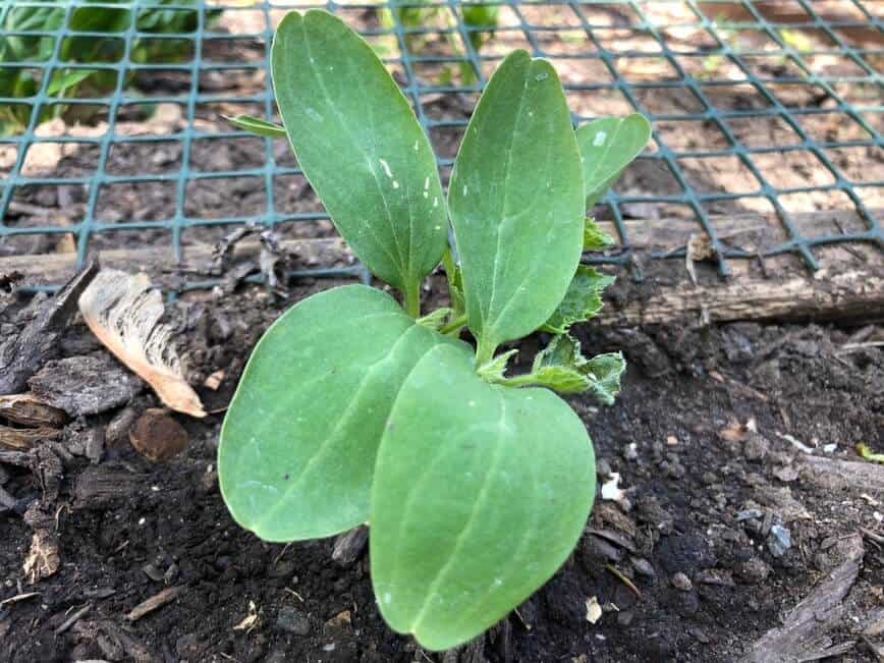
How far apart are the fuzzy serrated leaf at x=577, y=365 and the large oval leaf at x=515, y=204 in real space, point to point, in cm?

Close to 3 cm.

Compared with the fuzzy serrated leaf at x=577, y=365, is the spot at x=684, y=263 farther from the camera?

Yes

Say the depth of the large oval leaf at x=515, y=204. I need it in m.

0.22 m or so.

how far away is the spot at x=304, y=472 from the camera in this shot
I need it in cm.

20 cm.

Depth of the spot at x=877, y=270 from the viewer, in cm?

About 31 cm.

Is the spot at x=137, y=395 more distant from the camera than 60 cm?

No

